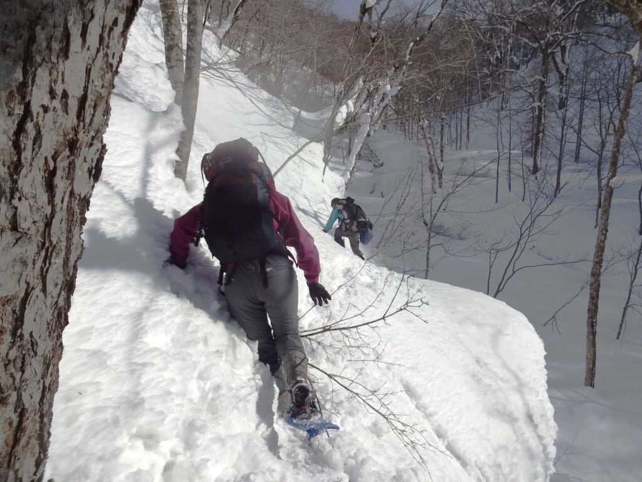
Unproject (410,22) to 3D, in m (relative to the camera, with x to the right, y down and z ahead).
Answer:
(2.59, -6.27, 11.08)

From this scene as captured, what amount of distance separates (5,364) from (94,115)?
56 centimetres

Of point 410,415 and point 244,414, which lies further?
point 410,415

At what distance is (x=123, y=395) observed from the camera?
1.65 m

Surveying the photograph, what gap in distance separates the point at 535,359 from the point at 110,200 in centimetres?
464

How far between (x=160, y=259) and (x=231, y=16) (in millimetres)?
8739

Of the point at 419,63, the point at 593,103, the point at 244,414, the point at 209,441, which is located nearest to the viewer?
the point at 209,441

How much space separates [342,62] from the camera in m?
11.0

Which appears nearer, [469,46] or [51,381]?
[51,381]

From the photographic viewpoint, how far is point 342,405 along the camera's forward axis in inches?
102

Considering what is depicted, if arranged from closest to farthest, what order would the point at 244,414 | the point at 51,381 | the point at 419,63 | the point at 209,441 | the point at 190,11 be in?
the point at 51,381
the point at 209,441
the point at 244,414
the point at 190,11
the point at 419,63

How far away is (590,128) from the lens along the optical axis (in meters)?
21.8

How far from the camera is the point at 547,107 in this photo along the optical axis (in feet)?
68.9

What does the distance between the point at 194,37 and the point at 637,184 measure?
19.8m

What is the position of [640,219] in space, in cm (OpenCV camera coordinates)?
(1204, -82, 1450)

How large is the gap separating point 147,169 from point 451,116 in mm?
27083

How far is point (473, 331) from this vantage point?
14.3 ft

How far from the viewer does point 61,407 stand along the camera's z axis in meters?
1.48

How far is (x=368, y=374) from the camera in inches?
116

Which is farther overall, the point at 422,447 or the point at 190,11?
the point at 190,11

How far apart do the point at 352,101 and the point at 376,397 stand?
9582 millimetres

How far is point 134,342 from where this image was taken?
1.90m

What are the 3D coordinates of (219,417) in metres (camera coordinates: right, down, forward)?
(-0.51, 0.89, 1.94)
